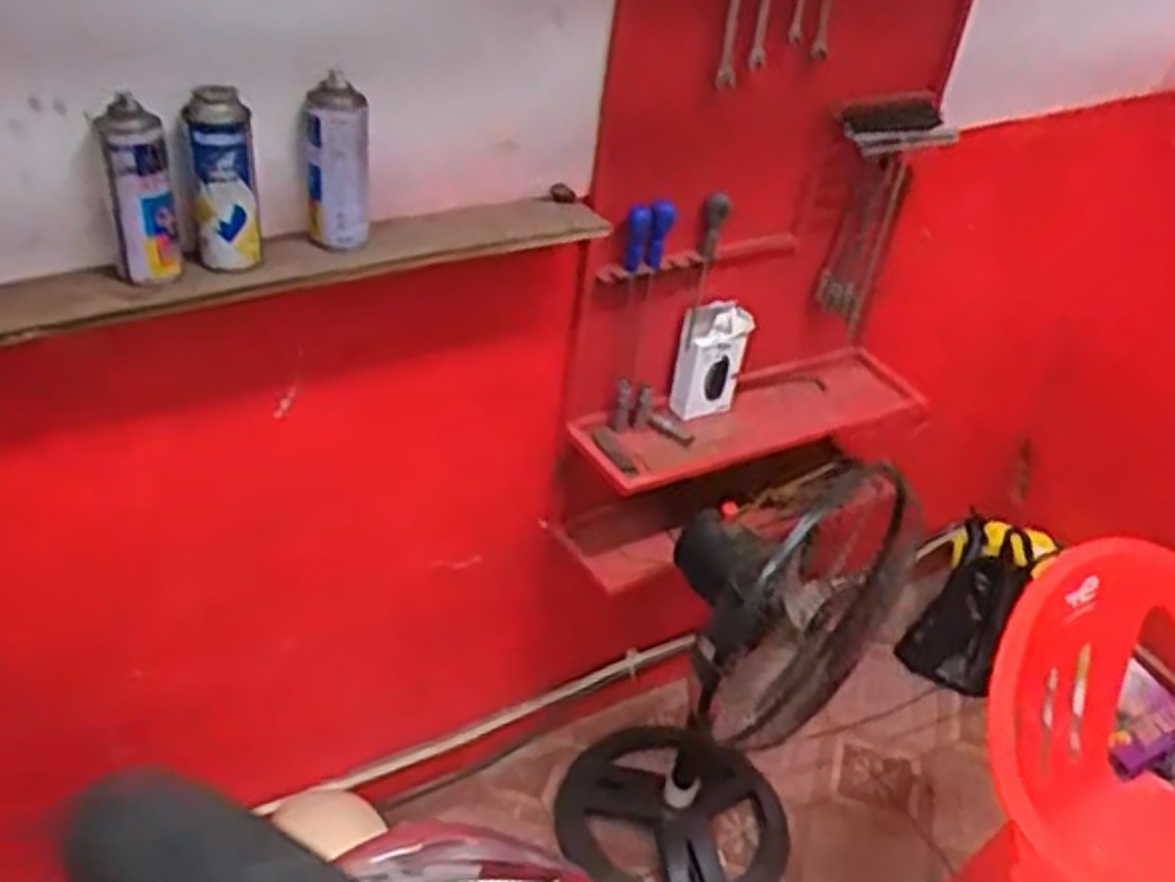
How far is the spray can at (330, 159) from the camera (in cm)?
117.3
